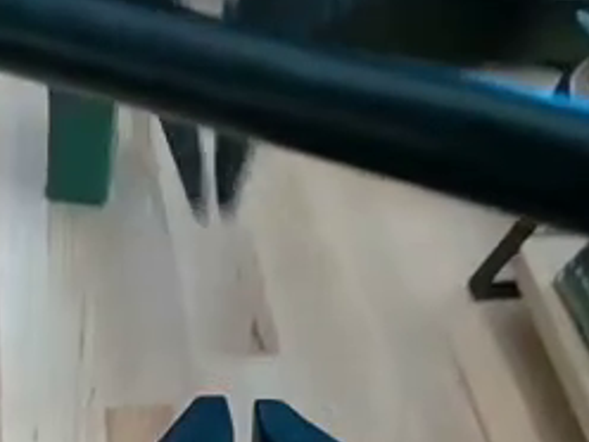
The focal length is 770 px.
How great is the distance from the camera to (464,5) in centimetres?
50.1

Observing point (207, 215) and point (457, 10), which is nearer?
point (207, 215)

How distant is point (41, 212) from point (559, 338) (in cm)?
25.3

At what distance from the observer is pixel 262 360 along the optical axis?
363mm

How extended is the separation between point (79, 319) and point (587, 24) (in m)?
0.32

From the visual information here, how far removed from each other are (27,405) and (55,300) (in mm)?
55

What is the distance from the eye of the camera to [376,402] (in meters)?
0.37

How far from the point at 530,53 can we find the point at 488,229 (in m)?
0.15

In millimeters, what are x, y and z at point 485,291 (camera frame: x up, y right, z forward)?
(-38, 98, 421)

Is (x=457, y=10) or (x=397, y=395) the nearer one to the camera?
(x=397, y=395)

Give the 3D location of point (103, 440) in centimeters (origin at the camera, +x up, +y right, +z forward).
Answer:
(-9.5, -8.3, 31.7)

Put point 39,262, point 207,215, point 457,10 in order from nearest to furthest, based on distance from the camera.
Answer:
point 39,262, point 207,215, point 457,10

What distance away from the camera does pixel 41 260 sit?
36.2cm

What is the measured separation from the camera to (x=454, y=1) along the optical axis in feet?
1.63

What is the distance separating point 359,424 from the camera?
14.10 inches

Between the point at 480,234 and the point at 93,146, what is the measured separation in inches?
8.76

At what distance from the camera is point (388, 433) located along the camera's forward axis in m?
0.36

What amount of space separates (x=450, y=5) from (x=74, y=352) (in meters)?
0.31

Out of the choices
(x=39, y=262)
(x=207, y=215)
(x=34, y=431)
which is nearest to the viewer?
(x=34, y=431)

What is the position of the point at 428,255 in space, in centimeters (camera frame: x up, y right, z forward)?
(-2.0, 7.0, 43.2)

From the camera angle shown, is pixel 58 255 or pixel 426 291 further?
pixel 426 291

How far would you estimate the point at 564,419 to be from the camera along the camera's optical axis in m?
0.39

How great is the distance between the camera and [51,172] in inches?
14.55
